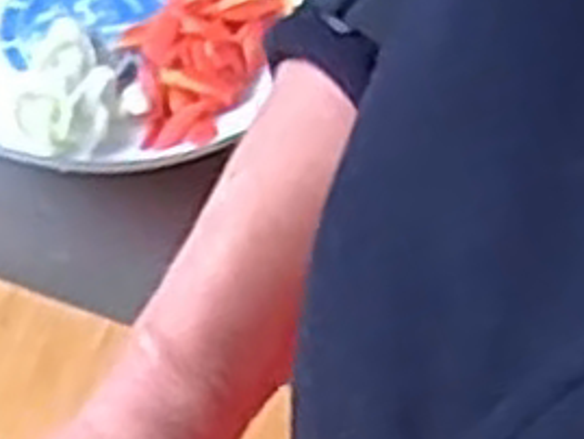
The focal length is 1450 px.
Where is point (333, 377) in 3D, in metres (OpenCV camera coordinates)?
(0.006, 0.025, 0.235)

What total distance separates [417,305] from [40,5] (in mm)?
474

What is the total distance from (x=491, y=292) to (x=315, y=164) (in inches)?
8.31

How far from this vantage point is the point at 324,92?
0.421m

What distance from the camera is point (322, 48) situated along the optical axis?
1.388 ft

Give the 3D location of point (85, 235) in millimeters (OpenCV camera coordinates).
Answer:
(-87, 7, 609)

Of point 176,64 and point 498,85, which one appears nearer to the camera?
point 498,85

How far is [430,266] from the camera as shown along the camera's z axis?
8.78 inches

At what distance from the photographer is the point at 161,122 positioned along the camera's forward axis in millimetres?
623

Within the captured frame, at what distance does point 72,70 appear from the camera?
2.050 ft

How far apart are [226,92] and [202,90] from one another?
0.011 m

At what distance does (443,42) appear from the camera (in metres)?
0.235

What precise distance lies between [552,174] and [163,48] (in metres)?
0.445

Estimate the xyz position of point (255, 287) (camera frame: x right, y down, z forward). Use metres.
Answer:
(-0.011, 0.019, 0.415)

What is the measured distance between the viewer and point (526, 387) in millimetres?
204

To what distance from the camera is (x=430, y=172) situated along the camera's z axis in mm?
229

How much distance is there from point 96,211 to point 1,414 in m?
0.104

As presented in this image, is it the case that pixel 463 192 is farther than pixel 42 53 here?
No

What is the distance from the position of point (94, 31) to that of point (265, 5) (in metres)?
0.079

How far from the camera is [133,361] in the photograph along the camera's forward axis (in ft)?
1.361
